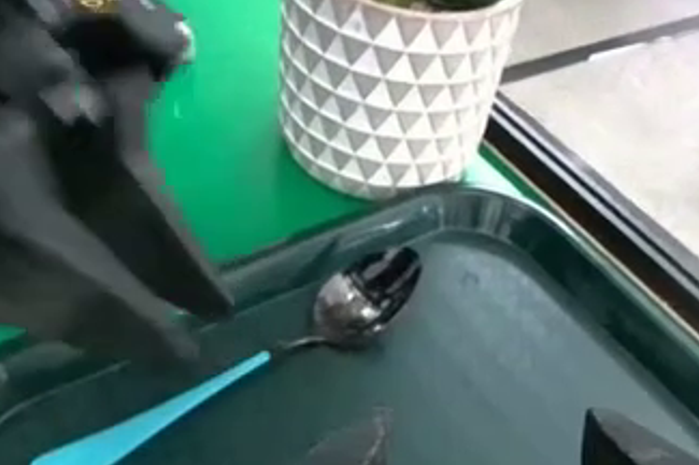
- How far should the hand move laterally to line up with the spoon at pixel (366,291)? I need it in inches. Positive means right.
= -1.8
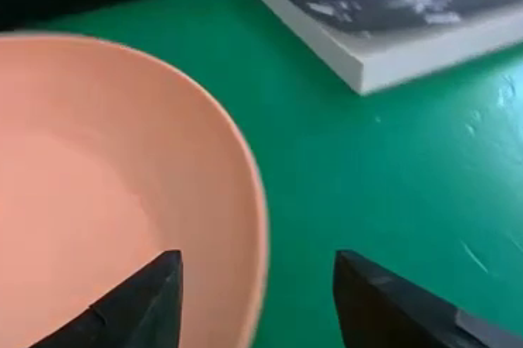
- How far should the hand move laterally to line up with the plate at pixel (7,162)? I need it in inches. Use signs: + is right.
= -4.6
